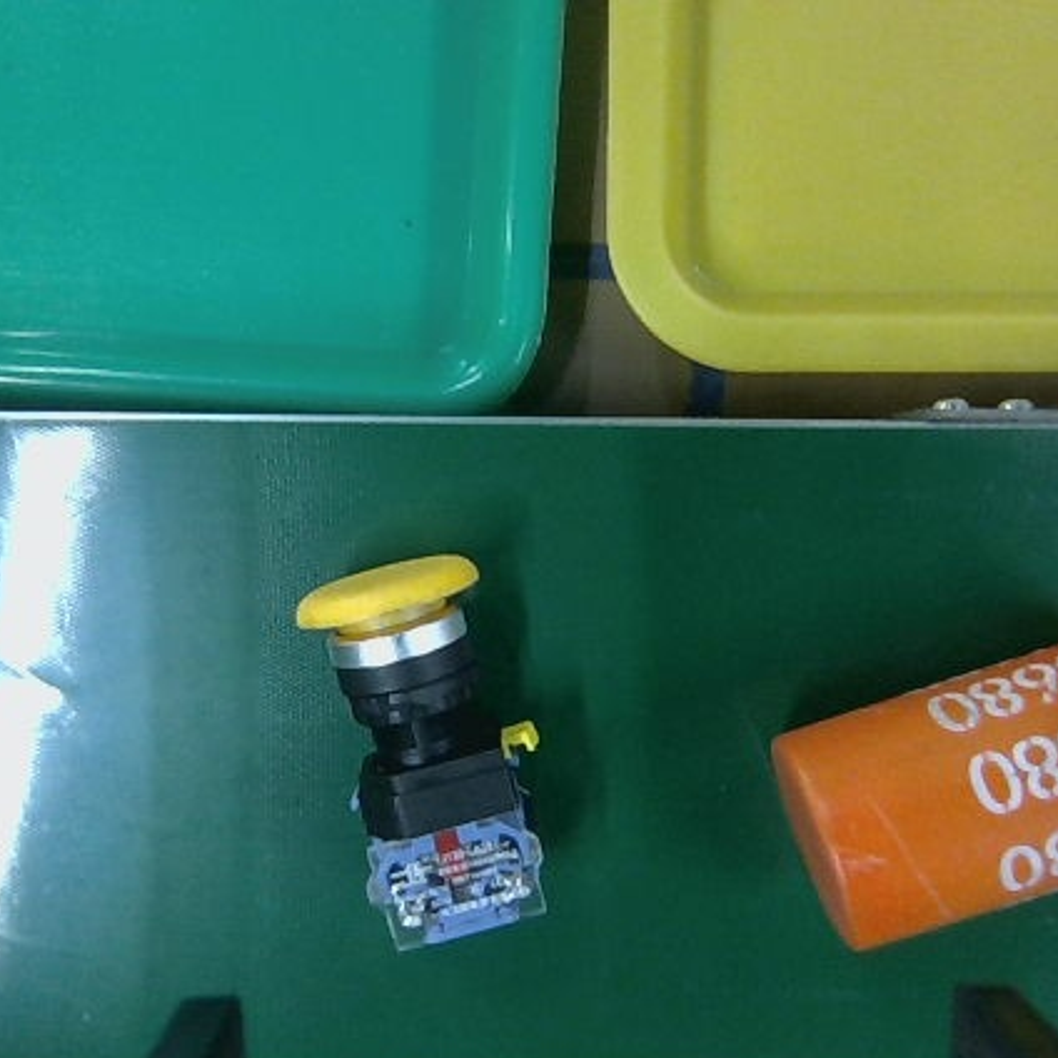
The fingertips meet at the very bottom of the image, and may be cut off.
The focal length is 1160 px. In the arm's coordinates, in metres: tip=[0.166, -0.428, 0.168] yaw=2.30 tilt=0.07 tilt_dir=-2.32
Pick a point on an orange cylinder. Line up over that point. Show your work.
Orange cylinder: at (1034, 774)
Spot straight below the gripper: (561, 834)
Offset right in the picture ≈ 0.088 m
Offset up in the picture ≈ 0.021 m
Picture right, in the arm's axes = (cos(yaw), sin(yaw)) = (cos(2.30), sin(2.30)) = (-0.666, 0.746)
Picture up, in the arm's axes = (-sin(yaw), cos(yaw)) = (-0.746, -0.666)
Move = offset right * picture right + offset up * picture up = 0.088 * (-0.666, 0.746) + 0.021 * (-0.746, -0.666) = (-0.074, 0.052) m
Target = tip + move = (0.166, -0.428) + (-0.074, 0.052) = (0.092, -0.376) m
Length of the move = sqrt((-0.074)^2 + 0.052^2) = 0.090 m
Already lined up (within 0.02 m)? 0.090 >= 0.02, so no
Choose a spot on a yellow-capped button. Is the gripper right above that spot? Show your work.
Yellow-capped button: at (390, 597)
Spot straight below the gripper: (561, 834)
Offset right in the picture ≈ -0.034 m
Offset up in the picture ≈ 0.055 m
Picture right, in the arm's axes = (cos(yaw), sin(yaw)) = (cos(2.30), sin(2.30)) = (-0.666, 0.746)
Picture up, in the arm's axes = (-sin(yaw), cos(yaw)) = (-0.746, -0.666)
Move = offset right * picture right + offset up * picture up = -0.034 * (-0.666, 0.746) + 0.055 * (-0.746, -0.666) = (-0.018, -0.062) m
Target = tip + move = (0.166, -0.428) + (-0.018, -0.062) = (0.148, -0.490) m
Length of the move = sqrt((-0.018)^2 + (-0.062)^2) = 0.065 m
Lined up (within 0.02 m)? 0.065 >= 0.02, so no
